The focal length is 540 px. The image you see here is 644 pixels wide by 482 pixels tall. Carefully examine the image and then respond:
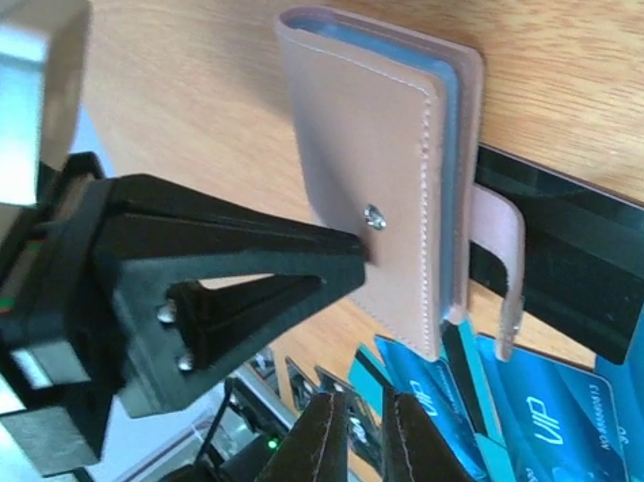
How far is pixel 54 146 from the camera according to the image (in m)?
0.13

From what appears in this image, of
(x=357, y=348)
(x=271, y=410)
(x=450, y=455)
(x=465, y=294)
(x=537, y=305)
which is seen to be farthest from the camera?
(x=271, y=410)

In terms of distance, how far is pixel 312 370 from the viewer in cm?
37.9

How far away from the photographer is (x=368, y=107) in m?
0.14

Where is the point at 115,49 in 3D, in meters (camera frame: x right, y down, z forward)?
(-0.138, -0.129, 0.364)

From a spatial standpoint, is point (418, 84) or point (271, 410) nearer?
point (418, 84)

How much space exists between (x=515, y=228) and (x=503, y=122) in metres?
0.03

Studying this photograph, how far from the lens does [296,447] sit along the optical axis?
0.07m

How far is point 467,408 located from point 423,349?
67 mm

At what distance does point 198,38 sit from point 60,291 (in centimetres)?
16.7

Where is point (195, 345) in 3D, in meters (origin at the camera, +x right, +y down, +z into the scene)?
(-0.041, 0.034, 0.177)

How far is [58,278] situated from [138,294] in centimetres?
2.1

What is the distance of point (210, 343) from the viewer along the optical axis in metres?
0.18

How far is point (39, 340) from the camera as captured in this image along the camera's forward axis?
0.12m

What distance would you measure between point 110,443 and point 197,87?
709mm

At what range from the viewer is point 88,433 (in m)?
0.14

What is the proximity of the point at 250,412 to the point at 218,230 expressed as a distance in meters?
0.46

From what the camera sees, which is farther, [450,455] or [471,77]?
[471,77]

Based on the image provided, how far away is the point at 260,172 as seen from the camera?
279mm

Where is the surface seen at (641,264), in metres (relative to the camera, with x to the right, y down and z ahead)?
(0.078, 0.006, 0.125)

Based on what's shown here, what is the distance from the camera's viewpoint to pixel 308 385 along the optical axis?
0.41 meters

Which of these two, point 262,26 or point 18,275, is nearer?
point 18,275

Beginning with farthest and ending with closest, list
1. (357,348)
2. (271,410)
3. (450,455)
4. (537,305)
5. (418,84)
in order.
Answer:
(271,410), (357,348), (537,305), (418,84), (450,455)
